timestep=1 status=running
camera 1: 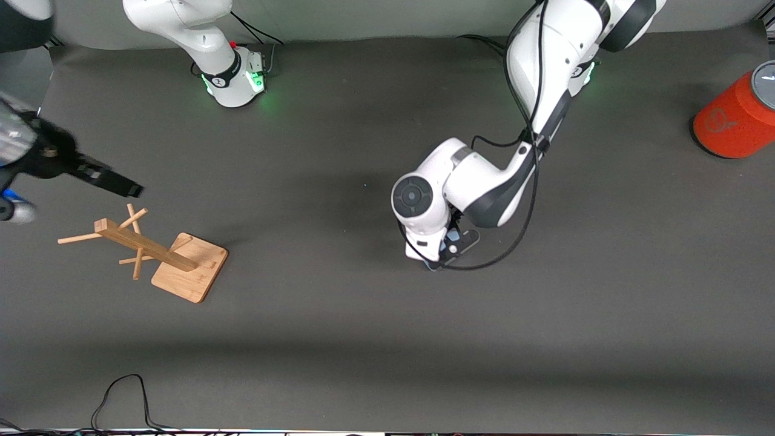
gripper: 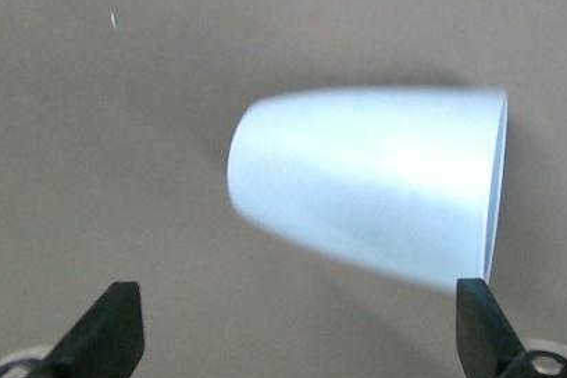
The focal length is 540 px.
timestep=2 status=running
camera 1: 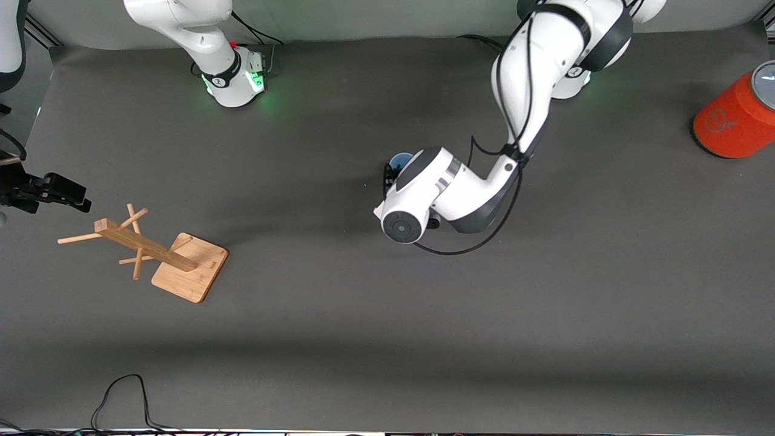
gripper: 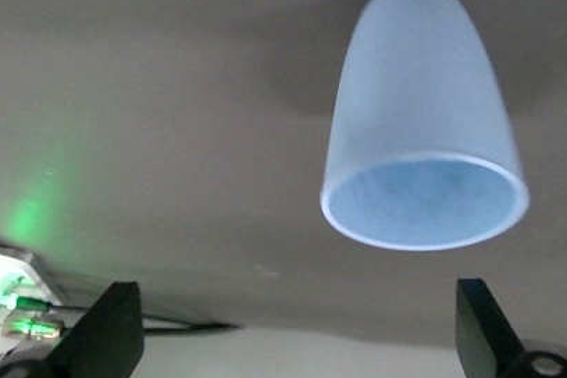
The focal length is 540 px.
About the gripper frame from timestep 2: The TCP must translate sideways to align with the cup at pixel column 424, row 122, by 4.0 centimeters right.
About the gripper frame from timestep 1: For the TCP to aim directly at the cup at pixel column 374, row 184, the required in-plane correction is 2.5 centimeters right and 3.1 centimeters up.
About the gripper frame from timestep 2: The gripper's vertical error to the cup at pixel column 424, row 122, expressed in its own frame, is 5.7 centimeters up.
